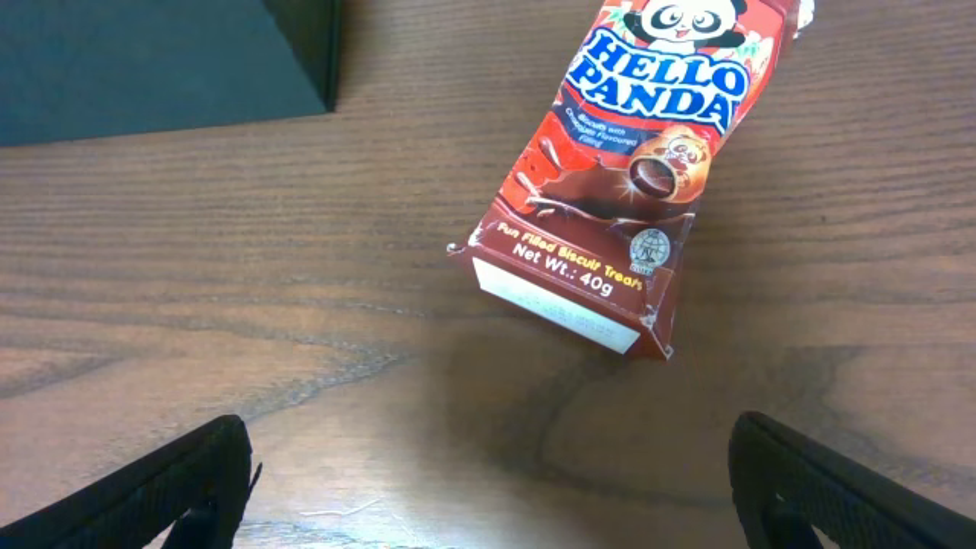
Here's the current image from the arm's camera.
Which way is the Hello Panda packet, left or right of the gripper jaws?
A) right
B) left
A
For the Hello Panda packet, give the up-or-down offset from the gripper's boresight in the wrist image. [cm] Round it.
2 cm up
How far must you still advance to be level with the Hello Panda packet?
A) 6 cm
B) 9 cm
A
